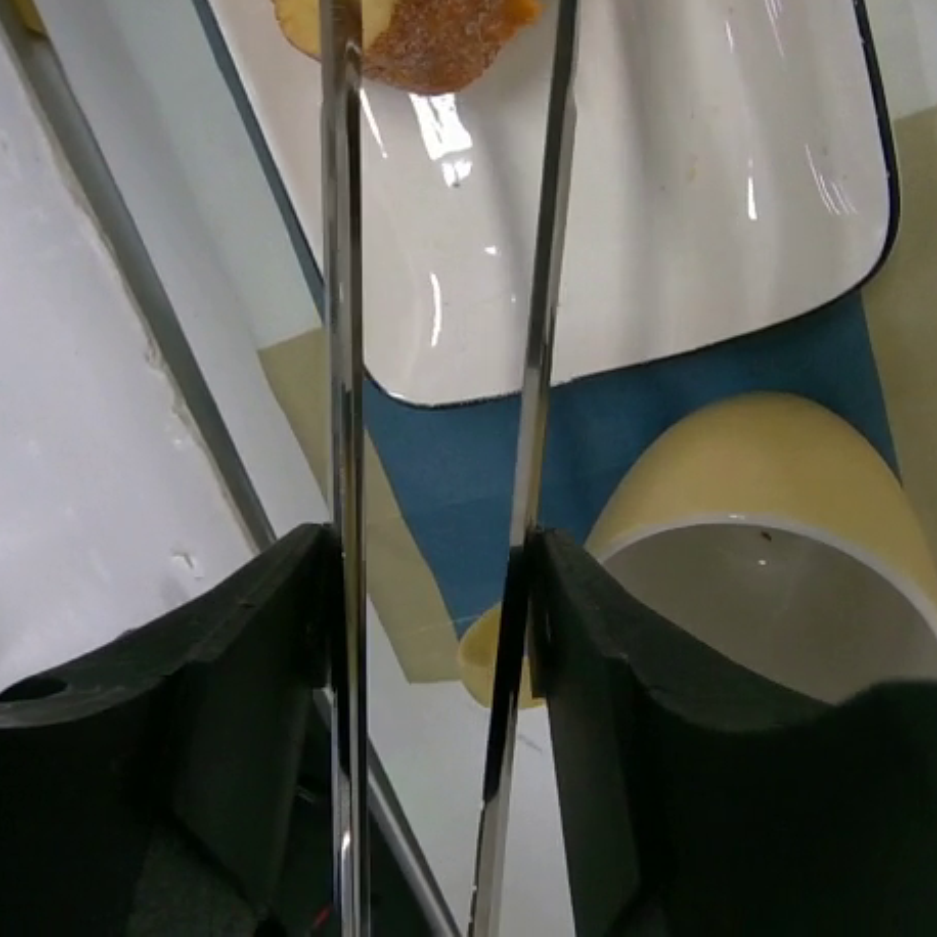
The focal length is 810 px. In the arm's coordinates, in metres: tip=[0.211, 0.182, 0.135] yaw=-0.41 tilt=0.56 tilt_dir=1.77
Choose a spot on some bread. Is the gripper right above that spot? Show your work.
Bread: pixel (440, 15)
Where the gripper would land: (553, 384)
Error right in the picture ≈ -0.029 m
Error up in the picture ≈ 0.093 m
Picture right, in the arm's axes = (cos(yaw), sin(yaw)) = (cos(-0.41), sin(-0.41)) = (0.917, -0.399)
Picture up, in the arm's axes = (-sin(yaw), cos(yaw)) = (0.399, 0.917)
Move = error right * picture right + error up * picture up = -0.029 * (0.917, -0.399) + 0.093 * (0.399, 0.917) = (0.011, 0.097) m
Goal = tip + move = (0.211, 0.182) + (0.011, 0.097) = (0.222, 0.279) m
Length of the move = sqrt(0.011^2 + 0.097^2) = 0.098 m
Lined up (within 0.02 m)? 0.098 >= 0.02, so no
